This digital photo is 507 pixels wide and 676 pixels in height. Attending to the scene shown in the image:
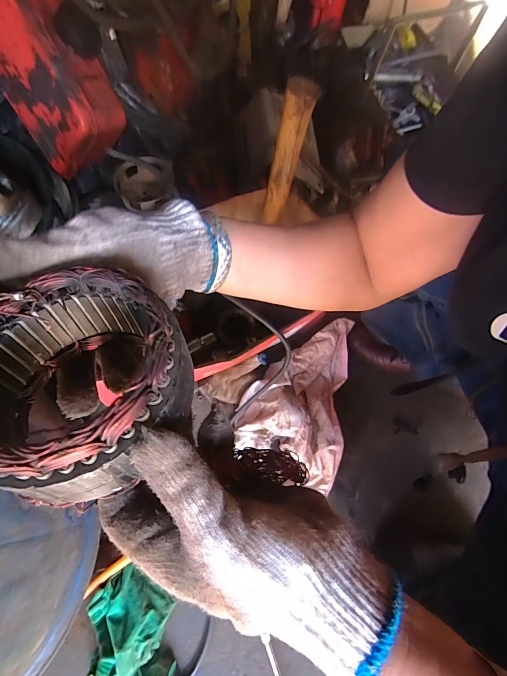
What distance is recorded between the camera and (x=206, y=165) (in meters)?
0.647

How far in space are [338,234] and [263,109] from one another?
1.567 feet

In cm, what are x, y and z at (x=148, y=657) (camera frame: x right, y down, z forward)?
(-15.2, 46.4, 42.2)

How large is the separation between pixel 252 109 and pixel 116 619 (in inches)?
34.38

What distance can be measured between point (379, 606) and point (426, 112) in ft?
3.042

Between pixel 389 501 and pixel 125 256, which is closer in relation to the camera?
pixel 125 256

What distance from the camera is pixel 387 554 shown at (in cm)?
42.1

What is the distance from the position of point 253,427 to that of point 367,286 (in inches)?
12.19

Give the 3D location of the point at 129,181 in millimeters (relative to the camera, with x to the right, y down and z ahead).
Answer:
(-231, -276, 626)

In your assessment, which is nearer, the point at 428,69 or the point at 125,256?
the point at 125,256

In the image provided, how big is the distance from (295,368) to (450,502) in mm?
335

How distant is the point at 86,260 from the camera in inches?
7.67

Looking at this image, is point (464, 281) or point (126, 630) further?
point (126, 630)

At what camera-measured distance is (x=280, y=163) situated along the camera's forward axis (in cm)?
45.1

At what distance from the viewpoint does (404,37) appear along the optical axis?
2.682 feet

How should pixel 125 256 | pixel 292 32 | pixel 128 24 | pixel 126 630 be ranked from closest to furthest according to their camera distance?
pixel 125 256
pixel 126 630
pixel 128 24
pixel 292 32

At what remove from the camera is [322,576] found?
134 millimetres

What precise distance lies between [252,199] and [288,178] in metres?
0.122

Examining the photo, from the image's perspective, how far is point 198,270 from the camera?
254mm

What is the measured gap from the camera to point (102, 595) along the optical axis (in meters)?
0.427

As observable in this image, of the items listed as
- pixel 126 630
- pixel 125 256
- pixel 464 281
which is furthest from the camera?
pixel 126 630

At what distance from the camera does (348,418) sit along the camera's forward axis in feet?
1.977

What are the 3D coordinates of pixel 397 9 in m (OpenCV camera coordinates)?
(0.312, -0.724, 0.886)
